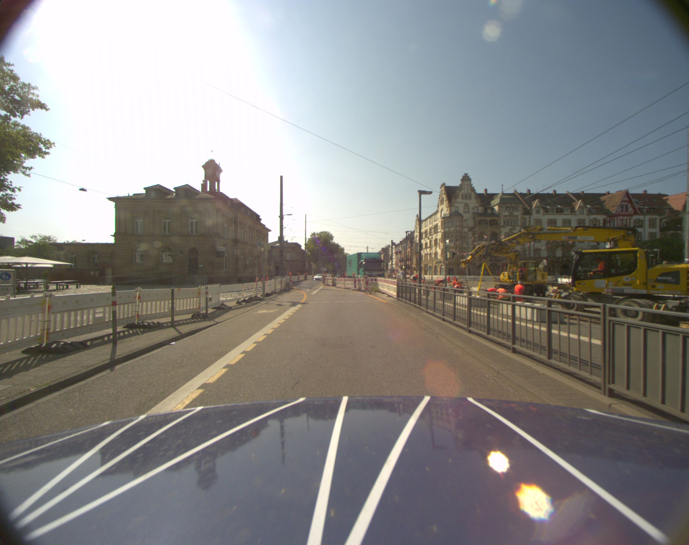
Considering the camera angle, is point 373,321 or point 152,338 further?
point 373,321

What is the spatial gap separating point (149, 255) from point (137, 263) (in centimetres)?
196

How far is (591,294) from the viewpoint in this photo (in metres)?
12.0

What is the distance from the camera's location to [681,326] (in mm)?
7947

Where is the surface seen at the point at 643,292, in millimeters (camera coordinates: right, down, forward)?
(11659, 682, 9485)

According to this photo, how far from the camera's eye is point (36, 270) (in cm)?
4997

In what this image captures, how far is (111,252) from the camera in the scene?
34.8 meters

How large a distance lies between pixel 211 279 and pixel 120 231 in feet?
41.2

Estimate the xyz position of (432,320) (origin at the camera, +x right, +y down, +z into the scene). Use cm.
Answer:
(275, 144, 772)

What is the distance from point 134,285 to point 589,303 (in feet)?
126

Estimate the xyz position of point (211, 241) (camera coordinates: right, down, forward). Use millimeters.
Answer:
(-16169, -4027, 29190)

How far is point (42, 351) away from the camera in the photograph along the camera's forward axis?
15.4ft

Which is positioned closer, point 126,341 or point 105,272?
point 126,341

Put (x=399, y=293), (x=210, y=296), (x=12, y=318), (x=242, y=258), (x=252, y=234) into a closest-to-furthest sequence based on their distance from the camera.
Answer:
(x=12, y=318) → (x=210, y=296) → (x=399, y=293) → (x=242, y=258) → (x=252, y=234)

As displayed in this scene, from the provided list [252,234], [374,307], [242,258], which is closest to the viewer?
[374,307]

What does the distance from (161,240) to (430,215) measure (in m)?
64.5

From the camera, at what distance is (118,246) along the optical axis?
95.9ft

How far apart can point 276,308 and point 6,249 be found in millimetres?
80791

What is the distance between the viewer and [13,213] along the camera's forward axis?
12.9 meters

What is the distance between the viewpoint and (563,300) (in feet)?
40.5

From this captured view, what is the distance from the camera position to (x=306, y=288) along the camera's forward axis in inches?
1001

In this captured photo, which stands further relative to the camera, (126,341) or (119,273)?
(119,273)

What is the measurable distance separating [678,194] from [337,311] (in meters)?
98.5
